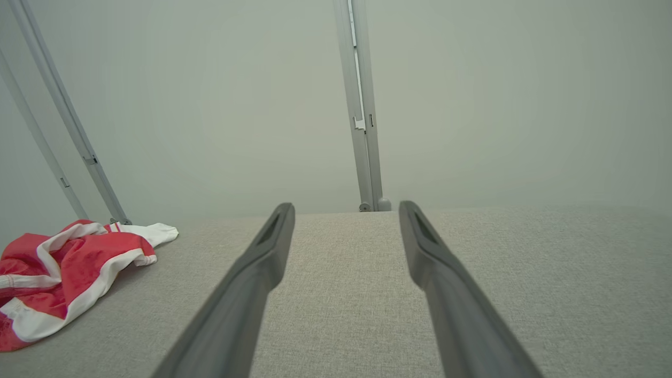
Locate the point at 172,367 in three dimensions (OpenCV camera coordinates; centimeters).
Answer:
(-3.3, 3.6, 5.2)

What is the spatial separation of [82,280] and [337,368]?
38.7cm

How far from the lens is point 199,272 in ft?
1.282

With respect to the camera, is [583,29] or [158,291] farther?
[583,29]

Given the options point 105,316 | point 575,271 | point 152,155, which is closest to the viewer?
point 575,271

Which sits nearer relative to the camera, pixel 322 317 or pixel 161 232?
pixel 322 317

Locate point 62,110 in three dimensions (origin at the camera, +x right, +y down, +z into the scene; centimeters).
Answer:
(-95.2, -27.3, 87.8)

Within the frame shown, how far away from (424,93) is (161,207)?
1019 millimetres

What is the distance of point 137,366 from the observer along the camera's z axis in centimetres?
26.4

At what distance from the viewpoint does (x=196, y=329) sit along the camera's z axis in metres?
0.059

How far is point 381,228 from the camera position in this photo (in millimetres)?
439

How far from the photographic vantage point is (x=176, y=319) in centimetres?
31.3

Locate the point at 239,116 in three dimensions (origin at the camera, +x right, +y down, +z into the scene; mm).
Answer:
(-295, -223, 809)

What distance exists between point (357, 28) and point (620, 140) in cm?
72.9

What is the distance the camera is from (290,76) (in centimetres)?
73.6

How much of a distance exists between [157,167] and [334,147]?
659 mm

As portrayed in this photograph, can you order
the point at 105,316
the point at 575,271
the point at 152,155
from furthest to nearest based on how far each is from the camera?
the point at 152,155
the point at 105,316
the point at 575,271

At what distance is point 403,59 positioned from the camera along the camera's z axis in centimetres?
67.4

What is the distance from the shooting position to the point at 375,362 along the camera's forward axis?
230mm

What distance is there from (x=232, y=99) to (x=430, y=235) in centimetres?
83.4

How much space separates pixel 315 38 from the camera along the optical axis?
2.259 feet

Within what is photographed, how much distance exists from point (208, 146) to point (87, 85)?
484 millimetres

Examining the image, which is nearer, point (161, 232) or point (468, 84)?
point (161, 232)
